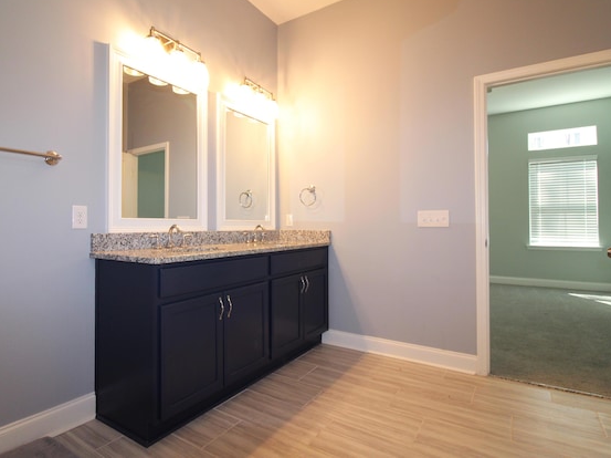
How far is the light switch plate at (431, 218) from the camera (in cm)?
252.1
